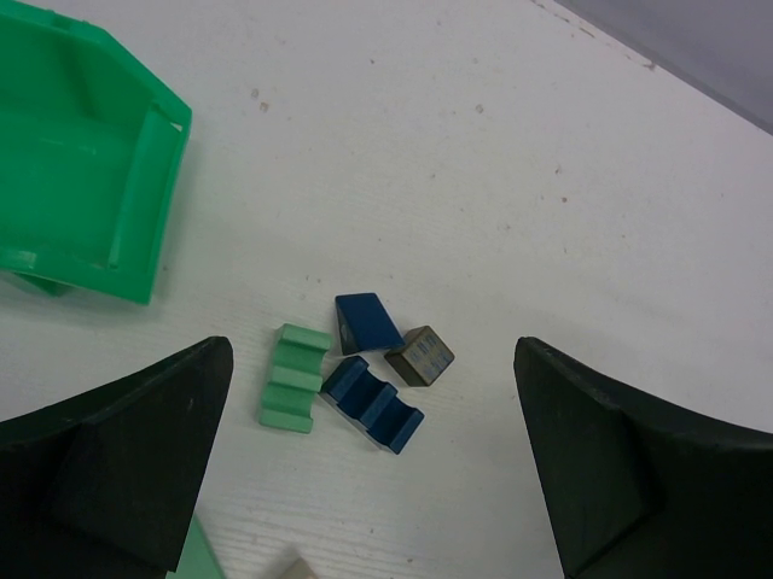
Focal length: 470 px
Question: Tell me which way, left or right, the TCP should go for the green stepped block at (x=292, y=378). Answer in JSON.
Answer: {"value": "left"}

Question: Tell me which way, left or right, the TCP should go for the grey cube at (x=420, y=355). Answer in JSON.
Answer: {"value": "right"}

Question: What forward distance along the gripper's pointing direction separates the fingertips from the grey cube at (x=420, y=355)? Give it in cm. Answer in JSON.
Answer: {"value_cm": 9.3}

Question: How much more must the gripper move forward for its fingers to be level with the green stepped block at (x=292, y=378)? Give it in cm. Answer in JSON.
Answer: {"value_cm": 6.5}

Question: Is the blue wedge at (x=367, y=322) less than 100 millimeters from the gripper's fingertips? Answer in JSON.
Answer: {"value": false}

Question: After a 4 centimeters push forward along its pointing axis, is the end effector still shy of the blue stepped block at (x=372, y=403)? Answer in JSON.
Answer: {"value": true}

